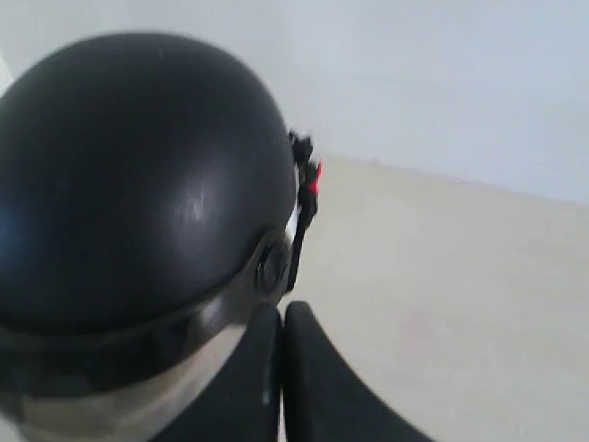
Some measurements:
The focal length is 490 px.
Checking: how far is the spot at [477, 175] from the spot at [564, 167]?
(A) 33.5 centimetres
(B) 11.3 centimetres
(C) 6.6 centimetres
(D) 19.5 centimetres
(B)
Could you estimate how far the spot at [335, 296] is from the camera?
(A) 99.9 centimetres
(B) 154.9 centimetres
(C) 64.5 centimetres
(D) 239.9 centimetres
(C)
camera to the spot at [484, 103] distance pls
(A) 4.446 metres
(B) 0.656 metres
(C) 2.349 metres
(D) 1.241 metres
(B)
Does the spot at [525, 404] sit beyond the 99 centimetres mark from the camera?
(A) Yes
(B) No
(B)
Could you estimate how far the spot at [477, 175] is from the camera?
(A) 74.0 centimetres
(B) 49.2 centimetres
(A)
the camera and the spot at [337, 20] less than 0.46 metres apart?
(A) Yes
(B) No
(B)
